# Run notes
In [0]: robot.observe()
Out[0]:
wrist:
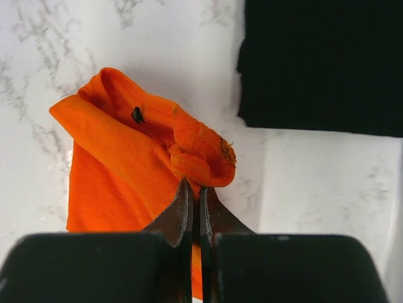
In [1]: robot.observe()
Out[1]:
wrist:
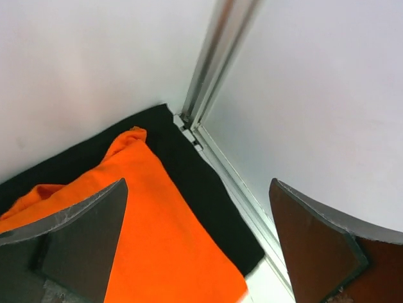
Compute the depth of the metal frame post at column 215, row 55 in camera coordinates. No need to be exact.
The camera sees the metal frame post at column 215, row 55 at a depth of 0.28 m.
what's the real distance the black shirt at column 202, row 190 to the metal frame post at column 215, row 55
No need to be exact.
From the black shirt at column 202, row 190 to the metal frame post at column 215, row 55 it is 0.16 m.
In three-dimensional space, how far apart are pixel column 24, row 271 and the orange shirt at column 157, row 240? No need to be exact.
The distance from pixel column 24, row 271 to the orange shirt at column 157, row 240 is 0.21 m.
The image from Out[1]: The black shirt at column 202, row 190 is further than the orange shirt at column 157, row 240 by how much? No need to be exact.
With the orange shirt at column 157, row 240 set to zero depth, the black shirt at column 202, row 190 sits at 0.06 m.
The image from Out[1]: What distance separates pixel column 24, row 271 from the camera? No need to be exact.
The range from the camera to pixel column 24, row 271 is 0.06 m.
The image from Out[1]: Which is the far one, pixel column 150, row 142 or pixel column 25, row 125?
Depth comparison of pixel column 150, row 142 and pixel column 25, row 125: the farther is pixel column 150, row 142.
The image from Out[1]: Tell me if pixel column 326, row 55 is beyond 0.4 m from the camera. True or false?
false
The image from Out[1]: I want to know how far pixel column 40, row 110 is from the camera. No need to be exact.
The camera is separated from pixel column 40, row 110 by 0.21 m.
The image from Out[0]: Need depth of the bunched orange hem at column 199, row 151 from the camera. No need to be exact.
The depth of the bunched orange hem at column 199, row 151 is 0.14 m.
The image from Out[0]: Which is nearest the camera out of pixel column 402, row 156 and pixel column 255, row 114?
Out of pixel column 402, row 156 and pixel column 255, row 114, closest to the camera is pixel column 255, row 114.
